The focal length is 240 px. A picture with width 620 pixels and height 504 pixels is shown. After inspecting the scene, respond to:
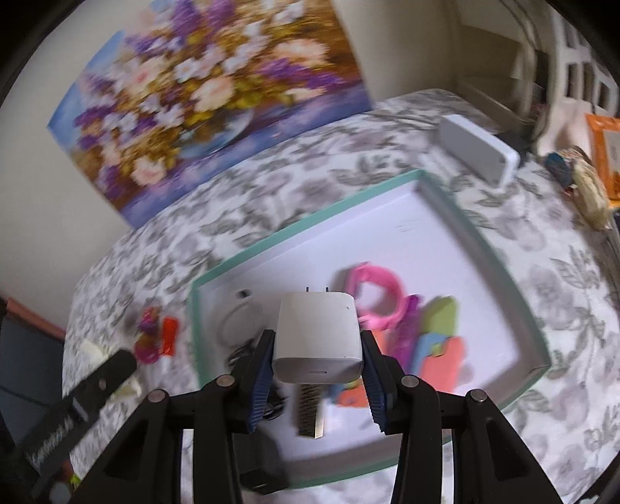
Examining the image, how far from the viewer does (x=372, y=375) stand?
0.084m

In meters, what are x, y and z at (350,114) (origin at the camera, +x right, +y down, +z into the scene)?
(0.064, -0.281, 0.354)

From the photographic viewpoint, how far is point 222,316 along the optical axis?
0.254 metres

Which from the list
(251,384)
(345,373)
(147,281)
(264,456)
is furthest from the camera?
(147,281)

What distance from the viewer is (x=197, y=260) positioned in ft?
1.035

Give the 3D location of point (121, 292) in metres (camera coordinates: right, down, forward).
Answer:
(-0.400, 0.039, 0.374)

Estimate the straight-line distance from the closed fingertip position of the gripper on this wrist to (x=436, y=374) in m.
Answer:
0.097

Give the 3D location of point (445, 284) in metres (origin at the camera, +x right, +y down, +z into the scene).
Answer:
(0.117, 0.010, 0.191)

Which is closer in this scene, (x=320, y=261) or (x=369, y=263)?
(x=369, y=263)

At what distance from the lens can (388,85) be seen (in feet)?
1.173

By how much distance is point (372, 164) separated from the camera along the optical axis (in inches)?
11.17

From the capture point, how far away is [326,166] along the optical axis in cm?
30.8

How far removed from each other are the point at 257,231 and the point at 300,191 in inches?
3.06

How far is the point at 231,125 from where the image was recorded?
0.338 meters

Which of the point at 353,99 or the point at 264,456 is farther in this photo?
the point at 353,99

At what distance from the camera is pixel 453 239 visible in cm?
20.5

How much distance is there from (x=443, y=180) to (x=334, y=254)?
0.164 metres

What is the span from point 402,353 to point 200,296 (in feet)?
0.739

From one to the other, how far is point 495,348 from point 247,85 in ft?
1.548

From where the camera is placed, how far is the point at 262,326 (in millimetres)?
231

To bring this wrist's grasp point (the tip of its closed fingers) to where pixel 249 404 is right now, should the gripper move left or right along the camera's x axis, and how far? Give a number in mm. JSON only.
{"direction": "left", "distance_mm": 22}

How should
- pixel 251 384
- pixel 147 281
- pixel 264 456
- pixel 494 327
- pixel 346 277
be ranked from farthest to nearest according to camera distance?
pixel 147 281
pixel 346 277
pixel 494 327
pixel 264 456
pixel 251 384

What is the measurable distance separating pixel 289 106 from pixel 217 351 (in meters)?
0.385

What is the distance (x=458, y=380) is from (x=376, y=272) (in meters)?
0.118

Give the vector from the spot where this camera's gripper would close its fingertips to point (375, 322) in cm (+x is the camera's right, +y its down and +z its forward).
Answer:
(4.3, -0.1, 3.5)

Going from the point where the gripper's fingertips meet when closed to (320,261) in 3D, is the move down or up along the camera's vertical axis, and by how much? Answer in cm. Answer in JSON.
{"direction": "up", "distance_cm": 4.8}

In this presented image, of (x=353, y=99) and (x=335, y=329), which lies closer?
(x=335, y=329)
